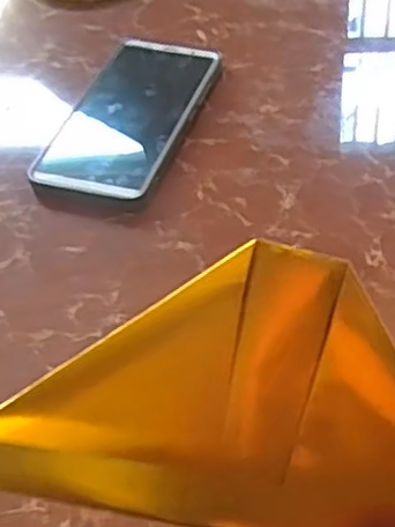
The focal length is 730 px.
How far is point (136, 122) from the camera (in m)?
0.47
